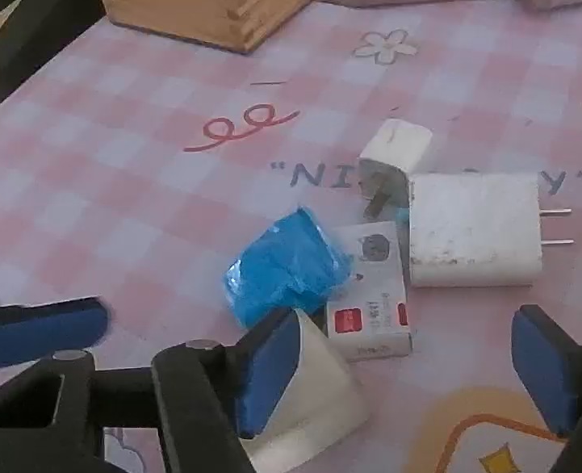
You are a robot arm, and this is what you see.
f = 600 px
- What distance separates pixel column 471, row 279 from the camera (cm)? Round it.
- 22 centimetres
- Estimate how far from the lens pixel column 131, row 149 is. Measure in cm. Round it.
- 34 centimetres
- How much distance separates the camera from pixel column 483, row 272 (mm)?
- 221 millimetres
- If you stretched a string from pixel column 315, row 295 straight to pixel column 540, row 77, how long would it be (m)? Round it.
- 0.19 metres
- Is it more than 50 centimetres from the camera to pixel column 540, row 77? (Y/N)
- N
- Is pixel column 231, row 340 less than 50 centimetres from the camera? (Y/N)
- Y
